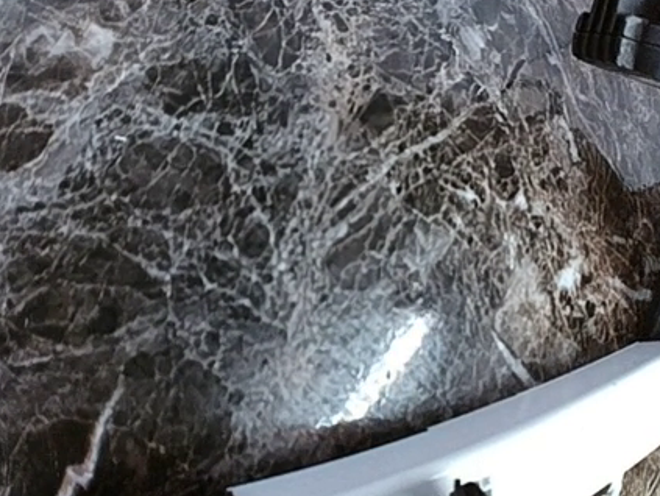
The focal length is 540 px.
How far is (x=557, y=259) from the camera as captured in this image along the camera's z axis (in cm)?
15.7

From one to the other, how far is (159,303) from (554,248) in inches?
4.63

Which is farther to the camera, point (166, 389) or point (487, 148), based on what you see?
point (487, 148)

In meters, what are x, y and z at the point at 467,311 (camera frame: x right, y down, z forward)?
(0.036, 0.017, 0.137)

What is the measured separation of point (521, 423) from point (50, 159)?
0.113m

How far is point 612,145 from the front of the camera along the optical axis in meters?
0.182

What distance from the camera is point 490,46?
0.157 metres

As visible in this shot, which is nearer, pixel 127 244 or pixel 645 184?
pixel 127 244

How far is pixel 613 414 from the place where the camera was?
12.3cm

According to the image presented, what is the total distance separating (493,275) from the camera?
0.143 meters

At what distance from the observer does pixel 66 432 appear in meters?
0.090

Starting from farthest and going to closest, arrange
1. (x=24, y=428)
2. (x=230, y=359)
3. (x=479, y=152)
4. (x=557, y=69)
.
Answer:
(x=557, y=69) > (x=479, y=152) > (x=230, y=359) > (x=24, y=428)

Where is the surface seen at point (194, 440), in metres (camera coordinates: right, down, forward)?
(-0.027, 0.039, 0.102)

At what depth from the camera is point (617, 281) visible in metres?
0.172

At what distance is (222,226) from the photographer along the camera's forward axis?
11.1cm

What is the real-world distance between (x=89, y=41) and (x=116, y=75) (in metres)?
0.010

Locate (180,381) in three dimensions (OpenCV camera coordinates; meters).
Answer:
(-0.030, 0.027, 0.102)

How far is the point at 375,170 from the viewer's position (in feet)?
0.426

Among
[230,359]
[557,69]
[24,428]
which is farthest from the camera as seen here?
[557,69]

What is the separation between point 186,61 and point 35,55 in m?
0.034

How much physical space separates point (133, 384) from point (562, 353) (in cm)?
12.3

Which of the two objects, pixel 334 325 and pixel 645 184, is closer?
pixel 334 325

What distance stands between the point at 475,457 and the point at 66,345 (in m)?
0.083
